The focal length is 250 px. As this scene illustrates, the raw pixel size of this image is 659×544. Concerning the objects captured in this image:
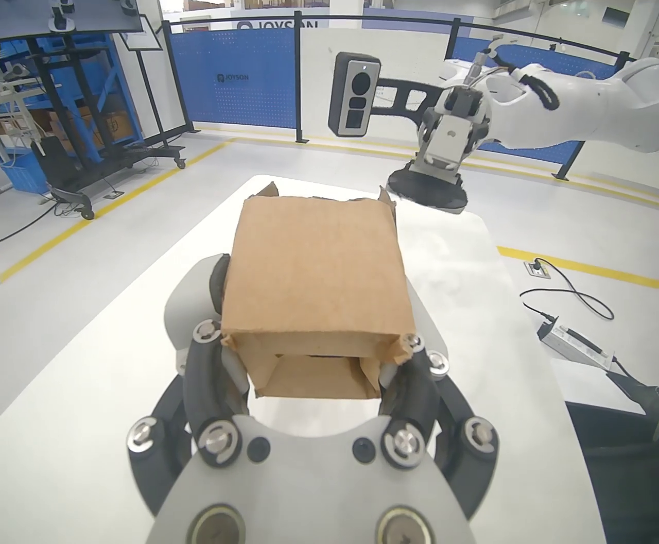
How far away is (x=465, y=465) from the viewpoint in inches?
2.40

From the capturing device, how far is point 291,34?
2.222 meters

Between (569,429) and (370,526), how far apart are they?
0.358 m

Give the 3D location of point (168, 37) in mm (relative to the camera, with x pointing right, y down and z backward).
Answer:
(-1603, -2609, -2464)

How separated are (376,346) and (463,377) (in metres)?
0.272

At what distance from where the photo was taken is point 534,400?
0.270 m

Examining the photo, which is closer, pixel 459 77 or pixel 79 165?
pixel 459 77

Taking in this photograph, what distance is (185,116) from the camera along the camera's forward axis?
9.990 ft

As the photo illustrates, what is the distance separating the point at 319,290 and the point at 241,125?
3566mm

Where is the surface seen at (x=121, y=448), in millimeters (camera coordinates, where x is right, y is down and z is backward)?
(-178, 158, -211)

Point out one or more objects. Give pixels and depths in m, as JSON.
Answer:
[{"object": "carton", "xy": [314, 268], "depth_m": 0.098}]

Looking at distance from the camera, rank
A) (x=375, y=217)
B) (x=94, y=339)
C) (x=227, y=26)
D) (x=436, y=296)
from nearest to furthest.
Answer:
(x=375, y=217) < (x=94, y=339) < (x=436, y=296) < (x=227, y=26)

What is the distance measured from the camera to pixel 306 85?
2504 mm

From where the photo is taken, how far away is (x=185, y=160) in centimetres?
238.5

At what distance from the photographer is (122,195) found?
184.4cm

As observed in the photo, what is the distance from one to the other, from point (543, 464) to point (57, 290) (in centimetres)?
175.3

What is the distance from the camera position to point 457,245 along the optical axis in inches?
19.31

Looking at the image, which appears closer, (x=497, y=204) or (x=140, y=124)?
(x=497, y=204)
